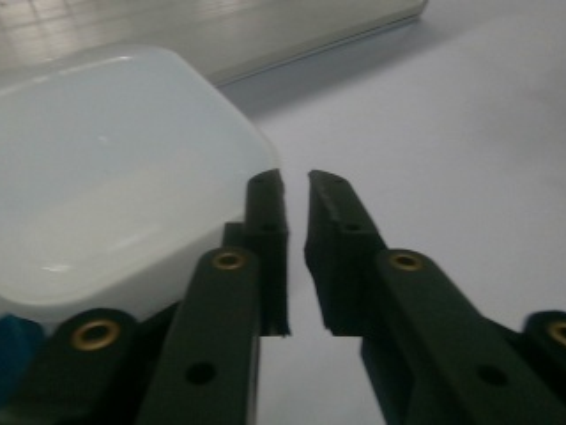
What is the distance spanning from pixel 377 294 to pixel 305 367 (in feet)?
0.36

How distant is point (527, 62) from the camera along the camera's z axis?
0.36 meters

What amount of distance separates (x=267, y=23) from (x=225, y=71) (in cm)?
7.6

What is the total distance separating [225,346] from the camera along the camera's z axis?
0.183 ft

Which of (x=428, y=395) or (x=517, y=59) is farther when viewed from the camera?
(x=517, y=59)

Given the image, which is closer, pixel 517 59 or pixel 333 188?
pixel 333 188

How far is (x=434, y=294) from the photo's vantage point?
0.219 feet

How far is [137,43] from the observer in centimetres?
27.7

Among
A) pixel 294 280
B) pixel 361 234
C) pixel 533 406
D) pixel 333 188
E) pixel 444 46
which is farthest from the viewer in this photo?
pixel 444 46

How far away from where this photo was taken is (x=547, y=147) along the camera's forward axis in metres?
0.29

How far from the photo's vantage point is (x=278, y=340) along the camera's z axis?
17.4cm

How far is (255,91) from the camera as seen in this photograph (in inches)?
11.21

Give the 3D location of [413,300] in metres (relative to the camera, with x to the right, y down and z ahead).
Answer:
(0.022, 0.015, 0.065)

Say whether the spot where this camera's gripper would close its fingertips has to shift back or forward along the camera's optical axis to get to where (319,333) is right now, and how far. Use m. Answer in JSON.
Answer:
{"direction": "forward", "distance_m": 0.068}

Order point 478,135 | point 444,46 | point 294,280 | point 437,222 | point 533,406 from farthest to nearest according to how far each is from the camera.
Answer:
point 444,46 > point 478,135 > point 437,222 > point 294,280 > point 533,406

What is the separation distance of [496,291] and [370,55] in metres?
0.22

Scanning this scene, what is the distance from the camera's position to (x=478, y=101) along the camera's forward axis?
0.31 meters

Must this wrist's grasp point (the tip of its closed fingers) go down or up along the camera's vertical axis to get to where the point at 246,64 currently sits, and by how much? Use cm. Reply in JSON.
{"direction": "up", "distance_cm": 11.1}

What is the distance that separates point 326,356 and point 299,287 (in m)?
0.04

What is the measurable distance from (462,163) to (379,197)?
2.89 inches

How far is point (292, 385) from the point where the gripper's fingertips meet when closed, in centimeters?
8.9

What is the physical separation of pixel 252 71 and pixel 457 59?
0.19 metres

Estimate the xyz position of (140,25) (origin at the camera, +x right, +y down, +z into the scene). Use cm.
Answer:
(-11.1, -14.5, 29.3)

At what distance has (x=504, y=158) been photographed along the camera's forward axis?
0.897 feet

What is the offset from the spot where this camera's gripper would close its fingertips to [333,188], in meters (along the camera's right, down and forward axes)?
(0.008, -0.008, -0.010)

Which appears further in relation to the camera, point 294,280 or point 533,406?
point 294,280

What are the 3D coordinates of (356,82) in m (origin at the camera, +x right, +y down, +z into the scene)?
(0.058, -0.104, 0.308)
